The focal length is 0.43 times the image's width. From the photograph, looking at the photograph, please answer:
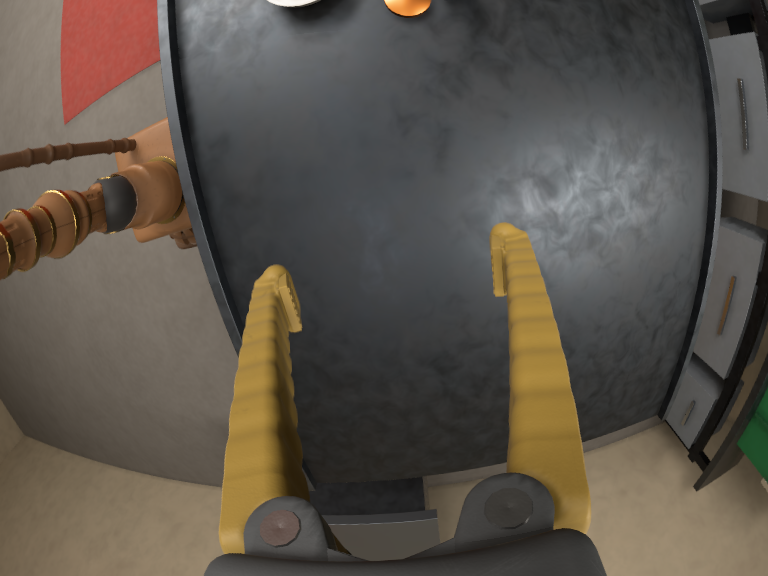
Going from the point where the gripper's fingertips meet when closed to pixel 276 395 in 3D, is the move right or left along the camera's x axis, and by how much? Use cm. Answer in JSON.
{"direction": "left", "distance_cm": 4.2}

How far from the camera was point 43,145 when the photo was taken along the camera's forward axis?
1.304 metres

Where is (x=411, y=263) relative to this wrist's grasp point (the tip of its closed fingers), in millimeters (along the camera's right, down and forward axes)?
(52, -37, 445)

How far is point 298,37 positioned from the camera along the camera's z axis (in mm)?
498

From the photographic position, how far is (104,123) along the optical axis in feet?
4.291

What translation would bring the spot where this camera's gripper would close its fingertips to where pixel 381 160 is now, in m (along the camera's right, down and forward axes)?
(-0.010, -0.230, 0.364)

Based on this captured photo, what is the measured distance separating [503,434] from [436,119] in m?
0.862

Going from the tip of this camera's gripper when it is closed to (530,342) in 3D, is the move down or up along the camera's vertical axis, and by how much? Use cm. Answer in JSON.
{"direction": "down", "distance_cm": 3.2}

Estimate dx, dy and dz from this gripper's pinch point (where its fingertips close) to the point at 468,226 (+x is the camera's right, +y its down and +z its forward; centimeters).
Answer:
(16.6, -11.1, 41.1)

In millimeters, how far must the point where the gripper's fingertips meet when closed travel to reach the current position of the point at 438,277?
469

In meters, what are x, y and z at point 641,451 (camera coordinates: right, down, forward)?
(2.286, 1.452, 2.041)

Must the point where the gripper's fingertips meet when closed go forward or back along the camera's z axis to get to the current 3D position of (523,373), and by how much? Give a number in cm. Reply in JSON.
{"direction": "back", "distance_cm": 14.5}

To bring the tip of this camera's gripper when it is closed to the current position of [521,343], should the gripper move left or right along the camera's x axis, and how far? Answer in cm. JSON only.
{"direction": "right", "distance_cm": 4.1}

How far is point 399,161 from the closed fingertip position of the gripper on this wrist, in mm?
431

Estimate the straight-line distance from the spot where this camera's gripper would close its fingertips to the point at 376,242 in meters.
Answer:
0.436

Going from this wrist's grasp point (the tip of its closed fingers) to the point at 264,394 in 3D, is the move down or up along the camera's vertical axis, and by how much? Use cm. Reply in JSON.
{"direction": "down", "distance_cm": 5.0}

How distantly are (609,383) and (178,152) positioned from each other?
4.184ft

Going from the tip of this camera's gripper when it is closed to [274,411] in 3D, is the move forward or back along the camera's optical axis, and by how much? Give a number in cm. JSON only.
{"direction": "back", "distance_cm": 13.7}

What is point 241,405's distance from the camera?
0.098 metres

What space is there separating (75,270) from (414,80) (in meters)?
2.623
